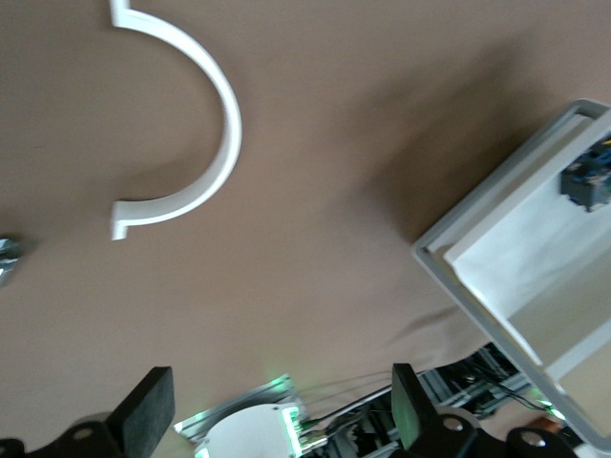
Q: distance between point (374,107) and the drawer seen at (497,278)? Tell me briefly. It comes to 24.1 cm.
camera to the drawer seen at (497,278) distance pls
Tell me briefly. The camera is 42.3 cm from the drawer seen at (497,278).
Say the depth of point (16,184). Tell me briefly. It's roughly 27.7 cm from the lens.
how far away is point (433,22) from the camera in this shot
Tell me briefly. It's about 32.2 cm away.
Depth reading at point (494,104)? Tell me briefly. 40.7 cm from the camera.
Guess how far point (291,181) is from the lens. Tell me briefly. 37.0 cm or so.
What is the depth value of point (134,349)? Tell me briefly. I'd say 43.1 cm.
